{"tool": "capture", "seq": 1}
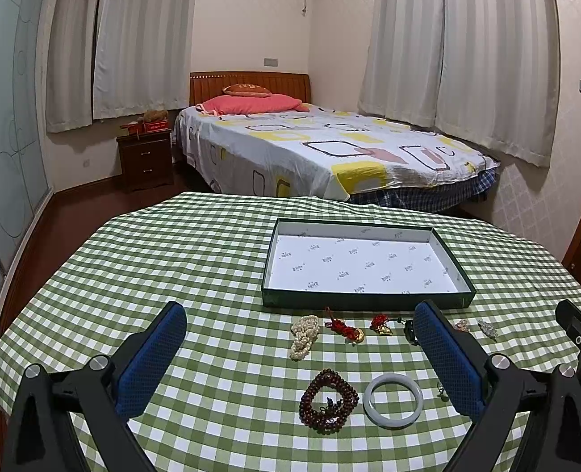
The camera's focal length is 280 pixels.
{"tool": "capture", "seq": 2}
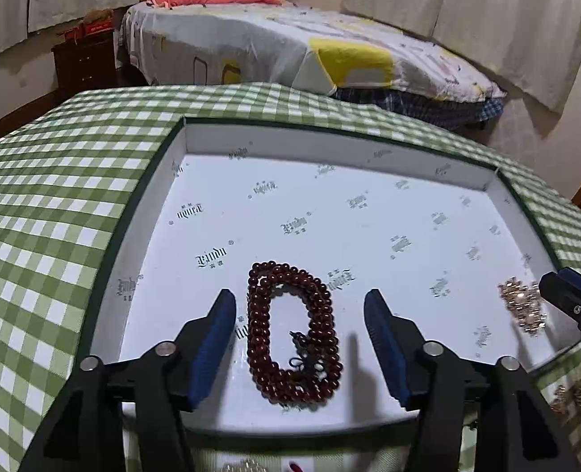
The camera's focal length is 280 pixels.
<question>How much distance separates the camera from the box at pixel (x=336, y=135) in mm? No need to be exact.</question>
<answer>220</answer>
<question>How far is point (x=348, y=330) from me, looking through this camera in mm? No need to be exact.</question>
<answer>141</answer>
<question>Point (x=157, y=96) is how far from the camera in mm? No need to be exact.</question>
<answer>290</answer>
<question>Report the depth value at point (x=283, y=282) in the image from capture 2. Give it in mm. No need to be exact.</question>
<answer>149</answer>
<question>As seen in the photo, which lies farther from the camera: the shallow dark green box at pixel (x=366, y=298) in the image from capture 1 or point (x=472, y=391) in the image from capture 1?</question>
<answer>shallow dark green box at pixel (x=366, y=298) in the image from capture 1</answer>
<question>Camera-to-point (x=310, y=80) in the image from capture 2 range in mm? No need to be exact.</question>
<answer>394</answer>
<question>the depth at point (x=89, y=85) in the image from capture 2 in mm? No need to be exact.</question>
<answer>1294</answer>
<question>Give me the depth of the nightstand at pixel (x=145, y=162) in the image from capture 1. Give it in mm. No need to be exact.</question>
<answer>1954</answer>
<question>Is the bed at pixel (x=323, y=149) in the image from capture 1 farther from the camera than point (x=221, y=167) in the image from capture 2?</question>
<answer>Yes.</answer>
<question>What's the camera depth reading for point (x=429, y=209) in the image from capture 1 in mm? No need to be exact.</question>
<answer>1106</answer>
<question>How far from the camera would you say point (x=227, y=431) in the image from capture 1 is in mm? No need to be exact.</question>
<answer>220</answer>
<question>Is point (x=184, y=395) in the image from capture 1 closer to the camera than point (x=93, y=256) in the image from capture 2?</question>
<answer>No.</answer>
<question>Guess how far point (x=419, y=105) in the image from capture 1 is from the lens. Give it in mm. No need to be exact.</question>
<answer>1705</answer>
